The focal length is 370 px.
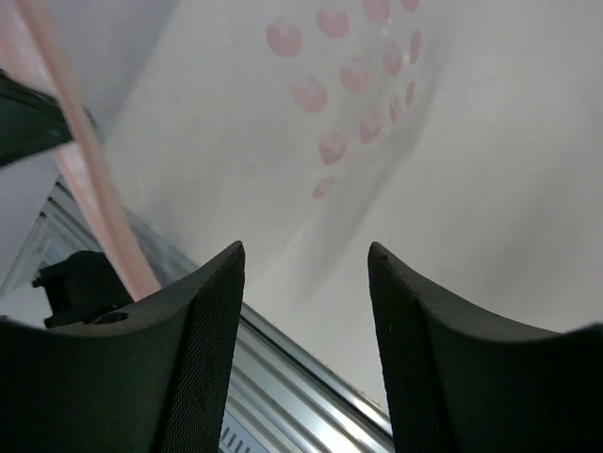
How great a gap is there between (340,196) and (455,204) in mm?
125

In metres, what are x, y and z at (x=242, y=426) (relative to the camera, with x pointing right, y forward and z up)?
(-0.074, 0.430, -0.231)

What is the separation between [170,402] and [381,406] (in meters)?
0.343

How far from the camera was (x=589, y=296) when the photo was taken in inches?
12.59

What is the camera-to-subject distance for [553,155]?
0.350 m

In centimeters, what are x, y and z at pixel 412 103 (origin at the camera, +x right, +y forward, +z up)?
(12.0, 41.3, 14.1)

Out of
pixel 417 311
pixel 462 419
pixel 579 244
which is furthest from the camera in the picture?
pixel 579 244

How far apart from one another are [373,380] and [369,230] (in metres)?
0.158

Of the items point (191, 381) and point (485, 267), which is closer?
point (191, 381)

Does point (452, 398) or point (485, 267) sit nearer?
point (452, 398)

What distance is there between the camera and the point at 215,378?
0.109m

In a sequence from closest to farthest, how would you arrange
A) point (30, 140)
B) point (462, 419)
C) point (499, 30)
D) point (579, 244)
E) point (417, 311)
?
1. point (462, 419)
2. point (417, 311)
3. point (30, 140)
4. point (579, 244)
5. point (499, 30)

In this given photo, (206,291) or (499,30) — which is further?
(499,30)

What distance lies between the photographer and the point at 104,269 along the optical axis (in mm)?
398

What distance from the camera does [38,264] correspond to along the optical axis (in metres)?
0.626

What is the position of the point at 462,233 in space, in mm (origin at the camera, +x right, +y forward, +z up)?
(157, 370, -5)

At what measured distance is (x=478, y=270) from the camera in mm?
359

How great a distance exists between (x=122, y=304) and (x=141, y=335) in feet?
1.181

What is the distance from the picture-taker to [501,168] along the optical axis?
1.201 feet

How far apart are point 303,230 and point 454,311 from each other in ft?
1.183

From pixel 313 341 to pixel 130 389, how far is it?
14.35 inches

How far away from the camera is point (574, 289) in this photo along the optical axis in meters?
0.325

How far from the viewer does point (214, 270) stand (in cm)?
12.0
